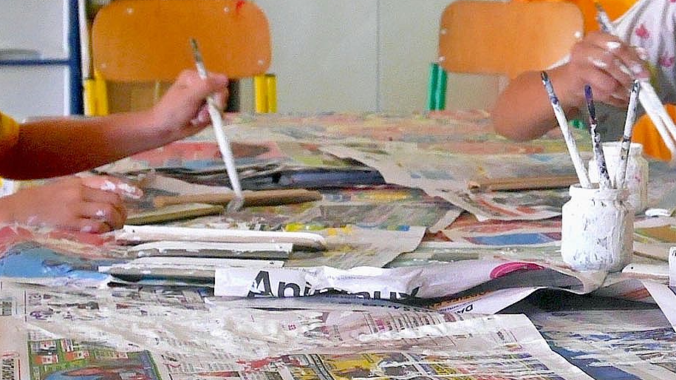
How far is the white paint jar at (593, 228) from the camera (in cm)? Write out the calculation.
Opposite edges: (598, 185), (598, 271)
Physical span parallel to the image plane ≈ 7.4 cm
Apparent span = 271 − 185 = 86 px
Focal length ≈ 1650 px
Distance = focal length × physical span ÷ apparent span = 1650 × 7.4 ÷ 86 = 142.0 cm
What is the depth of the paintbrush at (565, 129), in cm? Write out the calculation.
Opposite edges: (540, 75), (591, 187)
Physical span parallel to the image plane ≈ 11.0 cm
Apparent span = √((591 − 540)² + (187 − 75)²) = 123 px
Distance = focal length × physical span ÷ apparent span = 1650 × 11.0 ÷ 123 = 147.6 cm
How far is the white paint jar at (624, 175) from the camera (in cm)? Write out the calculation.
Opposite edges: (635, 143), (635, 214)
Physical span parallel to the image plane ≈ 6.9 cm
Apparent span = 214 − 143 = 71 px
Distance = focal length × physical span ÷ apparent span = 1650 × 6.9 ÷ 71 = 160.4 cm
